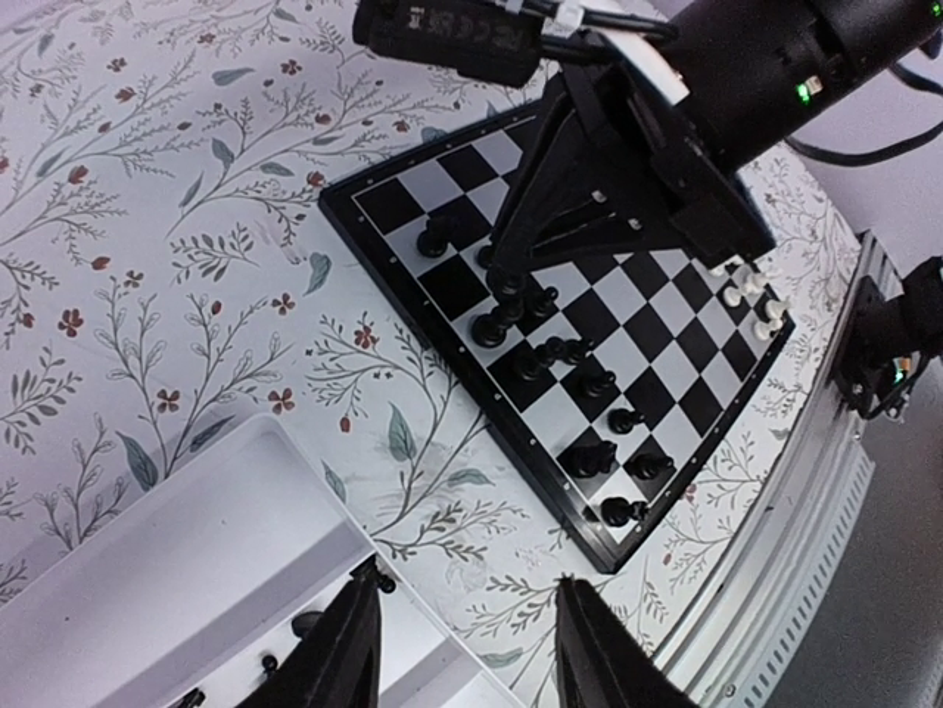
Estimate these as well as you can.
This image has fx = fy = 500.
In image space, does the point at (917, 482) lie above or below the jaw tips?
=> Above
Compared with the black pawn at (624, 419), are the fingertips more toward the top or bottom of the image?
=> Bottom
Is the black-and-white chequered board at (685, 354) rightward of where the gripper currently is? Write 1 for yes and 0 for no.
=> 1
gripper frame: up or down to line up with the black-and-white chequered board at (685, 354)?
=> Down
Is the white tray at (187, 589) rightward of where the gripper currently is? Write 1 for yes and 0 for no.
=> 0
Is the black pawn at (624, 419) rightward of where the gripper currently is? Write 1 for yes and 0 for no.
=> 1
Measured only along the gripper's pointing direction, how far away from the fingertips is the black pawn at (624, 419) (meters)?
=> Approx. 0.173 meters
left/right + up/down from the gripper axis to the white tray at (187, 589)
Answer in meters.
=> 0.139 meters left; 0.108 meters down
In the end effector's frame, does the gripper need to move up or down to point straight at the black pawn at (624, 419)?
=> Down
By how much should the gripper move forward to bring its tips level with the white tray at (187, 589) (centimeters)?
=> Approx. 6.8 centimeters
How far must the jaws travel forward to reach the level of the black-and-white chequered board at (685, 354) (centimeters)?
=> Approx. 22.6 centimeters
